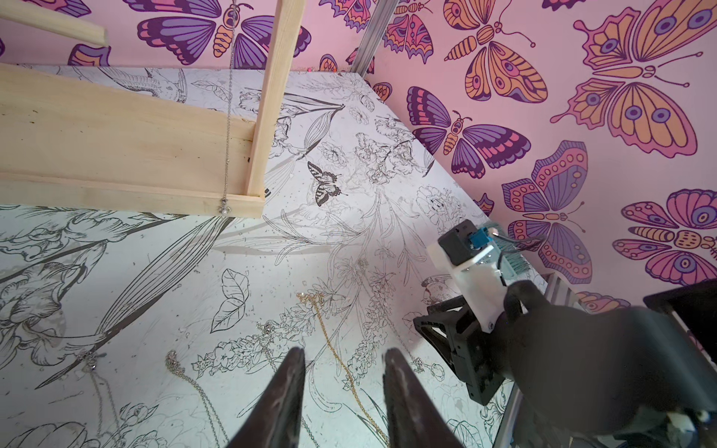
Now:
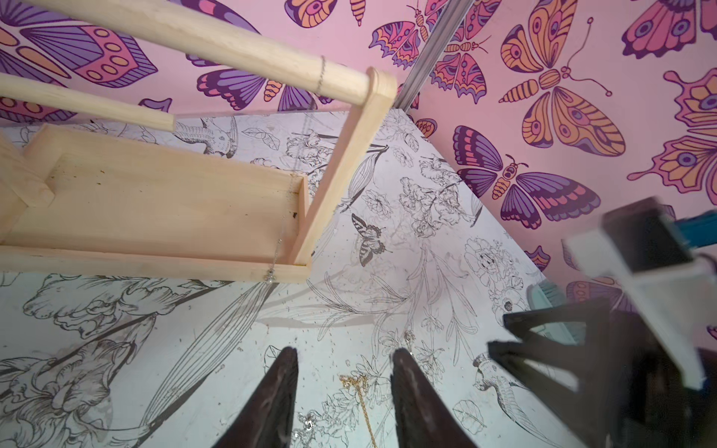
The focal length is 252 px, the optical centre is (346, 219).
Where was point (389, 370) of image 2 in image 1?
[344, 289]
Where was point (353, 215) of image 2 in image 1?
[309, 163]
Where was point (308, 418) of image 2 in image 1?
[266, 326]
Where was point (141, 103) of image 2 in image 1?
[75, 49]
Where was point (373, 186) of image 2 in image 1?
[329, 139]
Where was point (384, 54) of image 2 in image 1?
[336, 13]
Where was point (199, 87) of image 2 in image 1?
[141, 36]
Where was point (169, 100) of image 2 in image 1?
[108, 48]
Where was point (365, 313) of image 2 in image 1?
[320, 244]
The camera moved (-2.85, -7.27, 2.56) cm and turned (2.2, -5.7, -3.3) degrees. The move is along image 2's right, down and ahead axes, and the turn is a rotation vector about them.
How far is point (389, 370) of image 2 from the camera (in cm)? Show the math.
Same point in image 1: (344, 289)
Lens distortion: small, but non-square pixels can throw off triangulation
Estimated depth ≈ 31.4 cm
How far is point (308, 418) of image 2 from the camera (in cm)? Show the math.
Same point in image 1: (266, 326)
Lens distortion: small, but non-square pixels can throw off triangulation
Estimated depth ≈ 25.7 cm
